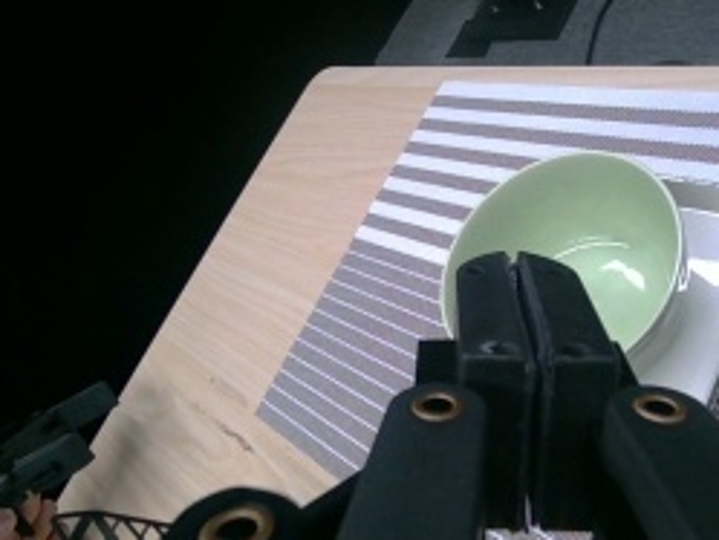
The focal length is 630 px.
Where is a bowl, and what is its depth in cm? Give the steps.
Pixel: (581, 209)
Opposite edges: (453, 237), (683, 259)
Span in pixels = √((683 − 453)² + (259 − 237)²) = 231 px
Actual span ≈ 11.3 cm
Depth = focal length × actual span ÷ span in pixels = 630 × 11.3 ÷ 231 = 30.8 cm
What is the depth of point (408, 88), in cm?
53.9
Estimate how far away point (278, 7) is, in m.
1.30
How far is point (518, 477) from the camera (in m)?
0.08
